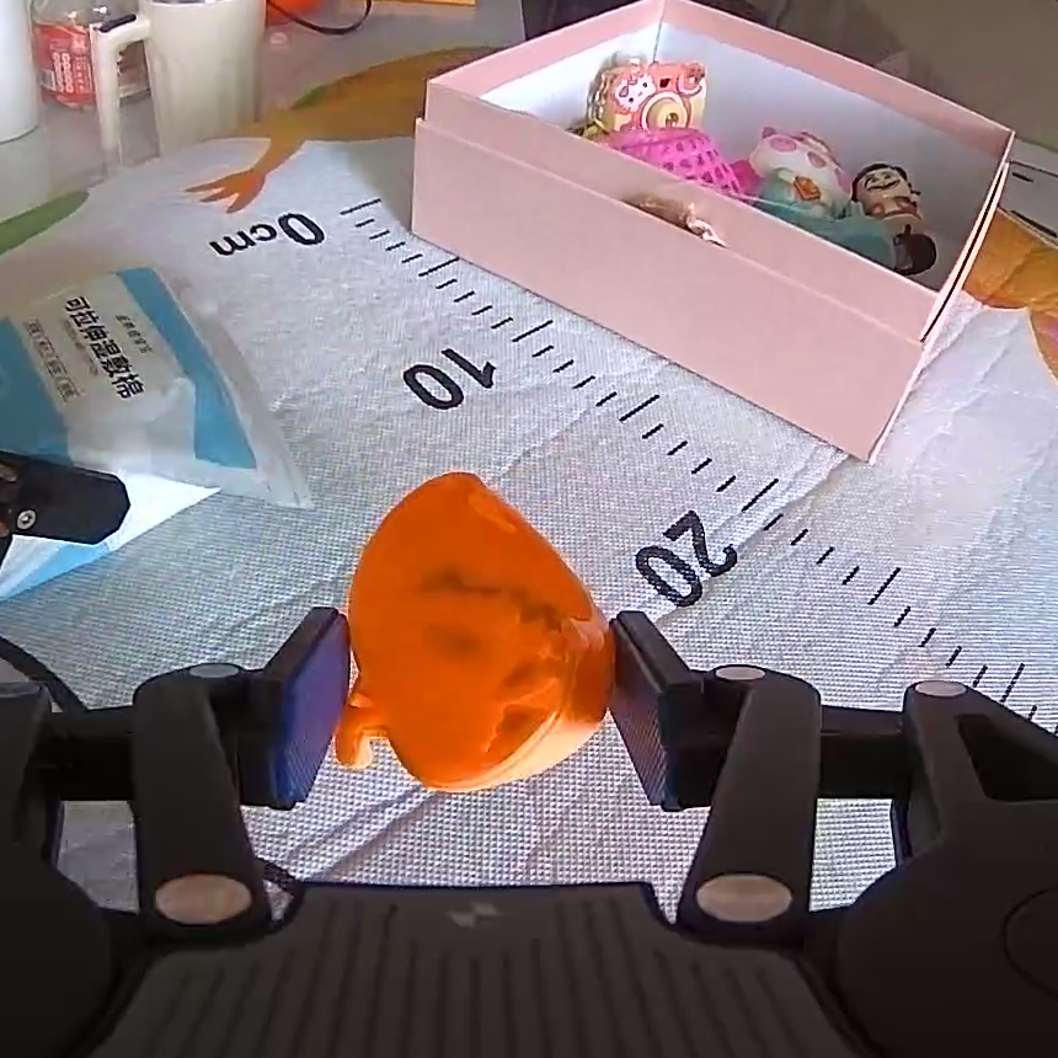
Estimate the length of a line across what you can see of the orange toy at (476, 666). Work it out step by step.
Actual span: about 4.3 cm
Endpoints: (466, 789), (492, 492)
Apparent span = sqrt((492 - 466)^2 + (789 - 492)^2) = 298 px
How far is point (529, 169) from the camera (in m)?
0.307
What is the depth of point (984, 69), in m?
0.923
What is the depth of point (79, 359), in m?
0.213
